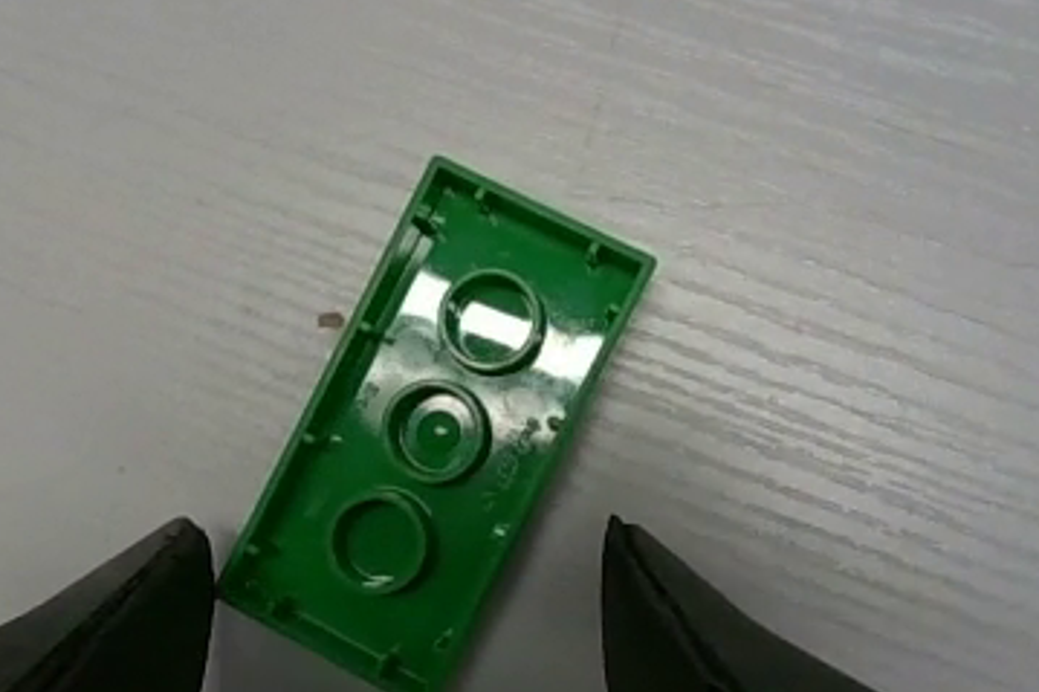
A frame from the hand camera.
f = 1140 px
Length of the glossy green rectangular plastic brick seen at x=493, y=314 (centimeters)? My estimate is 6.5 centimetres.
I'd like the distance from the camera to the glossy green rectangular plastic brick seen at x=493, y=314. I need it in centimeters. About 15.0 centimetres from the camera.
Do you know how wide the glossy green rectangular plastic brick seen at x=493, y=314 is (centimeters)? Roughly 3.2 centimetres.
